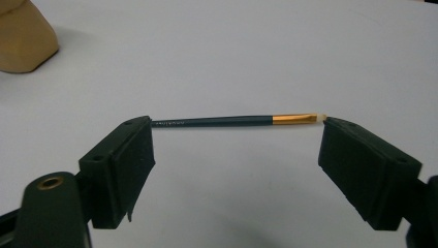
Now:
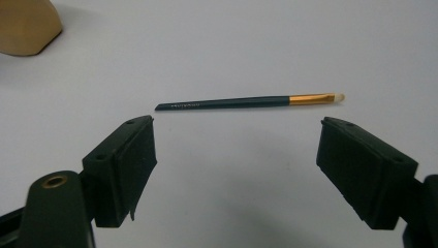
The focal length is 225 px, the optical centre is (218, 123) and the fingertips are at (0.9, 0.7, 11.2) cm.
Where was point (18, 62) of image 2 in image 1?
[11, 79]
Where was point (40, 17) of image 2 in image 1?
[37, 36]
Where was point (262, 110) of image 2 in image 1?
[246, 129]
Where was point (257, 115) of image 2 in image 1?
[241, 134]
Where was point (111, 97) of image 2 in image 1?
[99, 114]
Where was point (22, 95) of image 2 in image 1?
[11, 110]
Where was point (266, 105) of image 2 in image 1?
[249, 124]
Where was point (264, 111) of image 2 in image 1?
[248, 130]
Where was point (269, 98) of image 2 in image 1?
[253, 117]
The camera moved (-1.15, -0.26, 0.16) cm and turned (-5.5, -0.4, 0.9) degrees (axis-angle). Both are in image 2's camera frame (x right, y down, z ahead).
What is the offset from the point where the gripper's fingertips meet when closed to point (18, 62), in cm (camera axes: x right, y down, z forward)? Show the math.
Match in image 1: (11, 79)
Lens distortion: small
Corrected for the turn = (11, 79) rotated by (5.5, 0.4, -0.9) degrees = (8, 60)
Disparity in x = 8 - 18 = -10 px
Pixels from centre = 8 - 218 = -210 px
Depth = (focal length * move right - pixels from centre * move ahead) / disparity = (225 * (-1.15) - (-210) * 0.16) / (-10) = (-258.75 - (-33.6)) / (-10) = -225.15 / (-10) = 22.5 cm
Right of the camera: about -20.2 cm
Down from the camera: about -6.2 cm
Offset = (right, down, depth) - fingertips = (-20.2, -6.2, 22.5) - (0.9, 0.7, 11.2) = (-21.1, -6.9, 11.3) cm
Would the fingertips close on that exact spot? no
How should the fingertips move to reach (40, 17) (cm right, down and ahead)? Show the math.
Match in image 1: (37, 36)
Lens distortion: small
Corrected for the turn = (37, 36) rotated by (5.5, 0.4, -0.9) degrees = (30, 14)
Disparity in x = 30 - 40 = -10 px
Pixels from centre = 30 - 218 = -188 px
Depth = (focal length * move right - pixels from centre * move ahead) / disparity = (225 * (-1.15) - (-188) * 0.16) / (-10) = (-258.75 - (-30.08)) / (-10) = -228.67 / (-10) = 22.9 cm
Right of the camera: about -18.3 cm
Down from the camera: about -11.0 cm
Offset = (right, down, depth) - fingertips = (-18.3, -11.0, 22.9) - (0.9, 0.7, 11.2) = (-19.2, -11.7, 11.7) cm
Would the fingertips close on that exact spot? no
